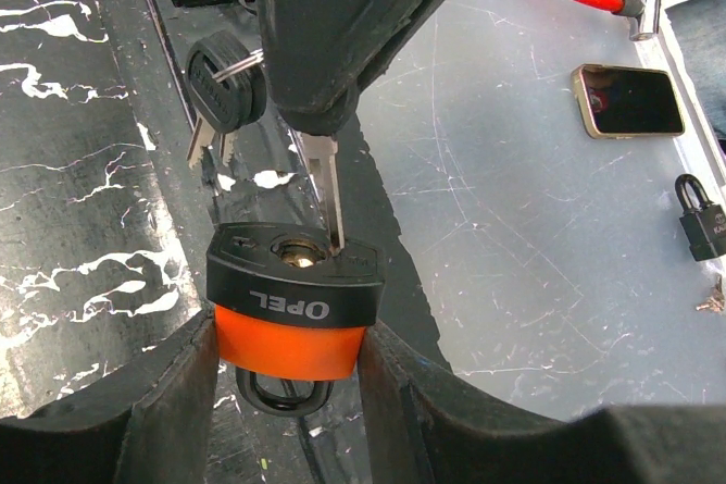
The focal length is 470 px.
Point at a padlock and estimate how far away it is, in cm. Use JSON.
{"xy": [714, 239], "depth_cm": 46.7}
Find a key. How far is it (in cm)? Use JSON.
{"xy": [321, 146], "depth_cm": 10.5}
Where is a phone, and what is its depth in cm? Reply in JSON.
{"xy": [624, 95], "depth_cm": 47.3}
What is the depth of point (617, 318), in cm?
42.1
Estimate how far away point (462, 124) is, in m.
0.391
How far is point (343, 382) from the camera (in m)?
0.312
